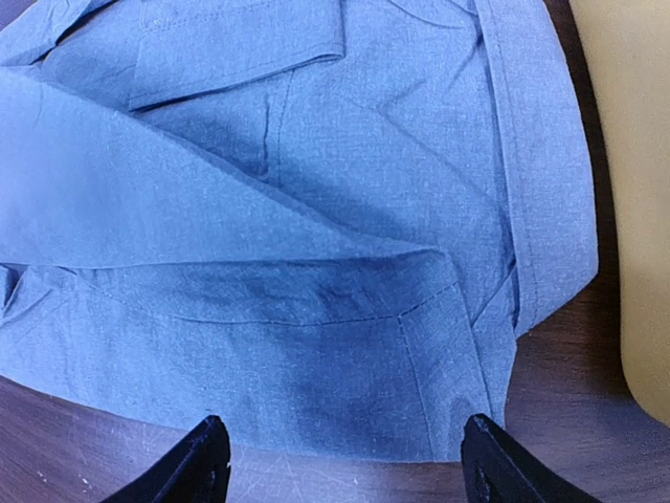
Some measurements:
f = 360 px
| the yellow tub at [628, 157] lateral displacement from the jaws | 4 inches right |
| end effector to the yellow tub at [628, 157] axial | 2 inches |
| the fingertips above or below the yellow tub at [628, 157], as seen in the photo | below |
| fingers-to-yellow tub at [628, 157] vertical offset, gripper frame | 3 inches up |
